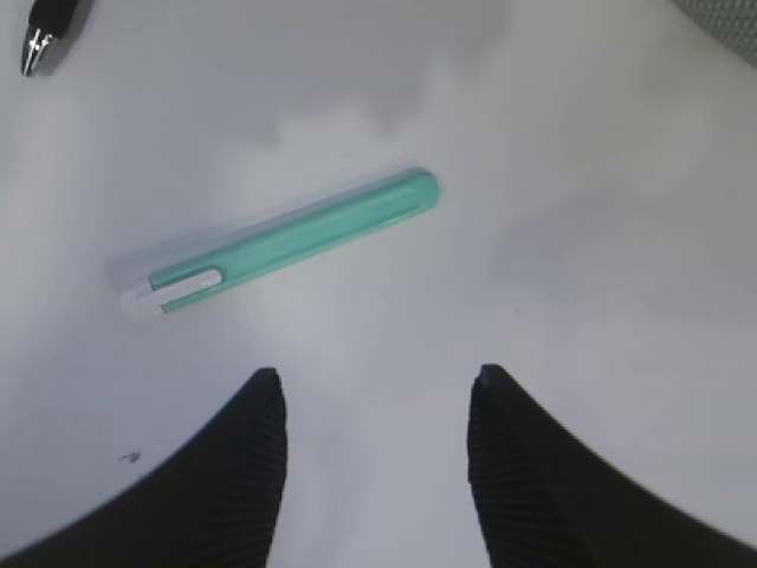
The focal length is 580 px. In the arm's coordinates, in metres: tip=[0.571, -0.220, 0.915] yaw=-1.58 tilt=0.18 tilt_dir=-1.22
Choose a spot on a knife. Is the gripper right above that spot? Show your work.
Knife: pixel (285, 240)
Spot straight below the gripper: (319, 224)
Error right in the image ≈ -0.014 m
Error up in the image ≈ -0.005 m
Image right, in the arm's axes = (cos(yaw), sin(yaw)) = (cos(-1.58), sin(-1.58)) = (-0.009, -1.000)
Image up, in the arm's axes = (-sin(yaw), cos(yaw)) = (1.000, -0.009)
Move = error right × image right + error up × image up = -0.014 × (-0.009, -1.000) + (-0.005) × (1.000, -0.009) = (-0.005, 0.014) m
New position = tip + move = (0.571, -0.220) + (-0.005, 0.014) = (0.566, -0.206) m
Distance to move = √((-0.005)² + 0.014²) = 0.015 m
Lined up (within 0.02 m)? 0.015 < 0.02, so yes
